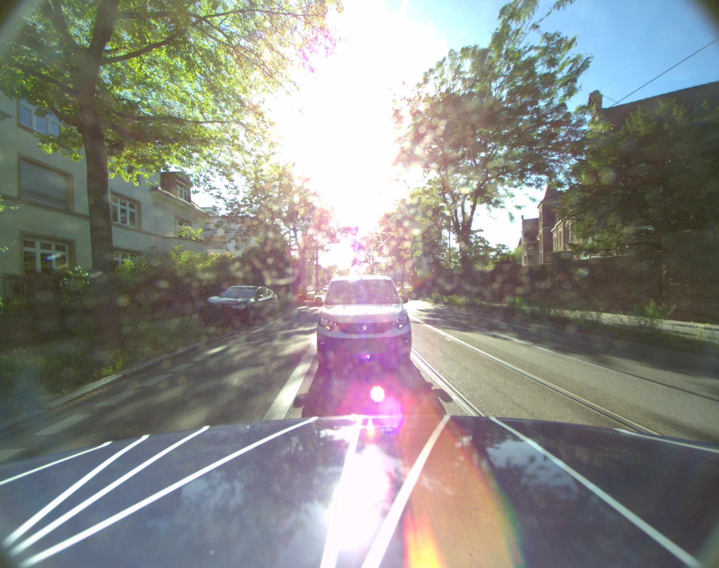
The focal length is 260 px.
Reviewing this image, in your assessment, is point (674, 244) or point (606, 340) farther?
point (674, 244)

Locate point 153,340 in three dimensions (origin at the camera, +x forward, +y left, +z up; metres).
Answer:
(6.35, 5.08, -1.40)

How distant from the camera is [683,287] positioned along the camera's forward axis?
7.81m

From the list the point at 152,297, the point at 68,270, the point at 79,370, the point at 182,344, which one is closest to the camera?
the point at 79,370

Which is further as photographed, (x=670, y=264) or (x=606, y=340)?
(x=670, y=264)

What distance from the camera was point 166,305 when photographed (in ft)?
37.7

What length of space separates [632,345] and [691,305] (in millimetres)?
3816

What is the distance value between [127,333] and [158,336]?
29.8 inches

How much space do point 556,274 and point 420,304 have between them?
9.26 m

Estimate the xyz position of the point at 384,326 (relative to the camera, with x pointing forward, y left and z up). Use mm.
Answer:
(4380, -424, -721)

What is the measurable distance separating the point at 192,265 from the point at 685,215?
28.6 meters

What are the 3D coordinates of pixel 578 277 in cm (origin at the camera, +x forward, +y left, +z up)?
(1156, -991, 27)

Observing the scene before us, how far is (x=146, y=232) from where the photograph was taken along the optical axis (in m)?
17.0

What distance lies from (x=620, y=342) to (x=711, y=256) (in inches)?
165

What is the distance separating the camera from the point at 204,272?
15154 millimetres

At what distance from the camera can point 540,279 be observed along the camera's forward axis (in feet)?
45.6

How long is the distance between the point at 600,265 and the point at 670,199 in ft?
14.9

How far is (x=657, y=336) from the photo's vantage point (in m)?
6.24

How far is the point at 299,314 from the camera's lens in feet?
50.3

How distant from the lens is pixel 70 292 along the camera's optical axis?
7802 millimetres

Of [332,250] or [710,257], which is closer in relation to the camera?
[710,257]

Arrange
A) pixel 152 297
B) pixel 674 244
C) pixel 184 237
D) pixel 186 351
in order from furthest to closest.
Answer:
1. pixel 184 237
2. pixel 152 297
3. pixel 674 244
4. pixel 186 351

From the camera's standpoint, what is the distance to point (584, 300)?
37.0 feet
